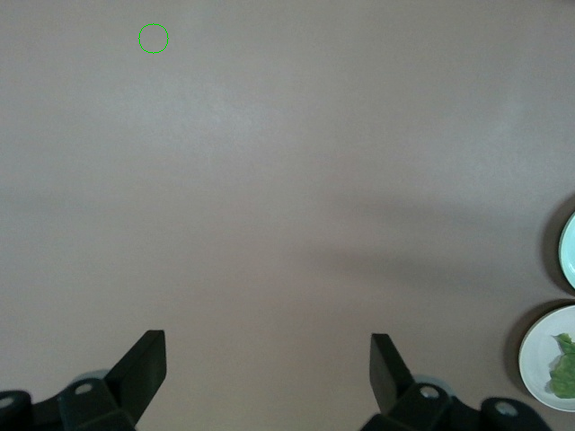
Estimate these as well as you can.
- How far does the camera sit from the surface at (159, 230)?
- about 604 mm
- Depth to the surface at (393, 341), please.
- about 616 mm
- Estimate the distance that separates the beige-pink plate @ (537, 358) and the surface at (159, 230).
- about 695 mm
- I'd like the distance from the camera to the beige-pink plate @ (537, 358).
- about 601 mm
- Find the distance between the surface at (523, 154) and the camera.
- about 555 mm
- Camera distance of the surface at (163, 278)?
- about 618 mm
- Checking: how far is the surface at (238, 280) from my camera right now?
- about 612 mm
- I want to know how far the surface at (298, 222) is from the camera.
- about 590 mm
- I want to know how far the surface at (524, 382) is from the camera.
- about 588 mm
